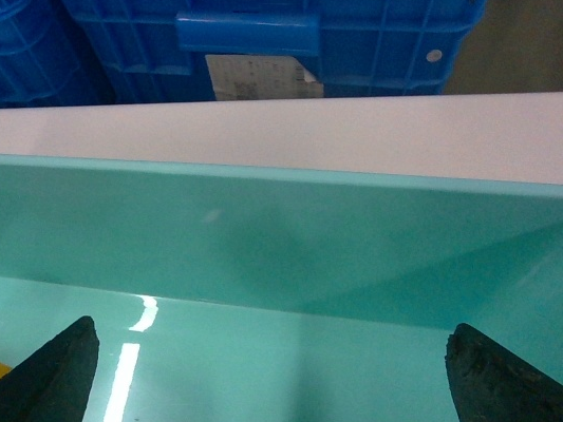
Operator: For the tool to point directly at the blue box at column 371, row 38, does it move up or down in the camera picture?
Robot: Up
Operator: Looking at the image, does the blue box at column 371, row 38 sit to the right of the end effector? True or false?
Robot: True
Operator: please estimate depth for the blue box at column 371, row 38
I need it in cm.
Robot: Roughly 29.7 cm
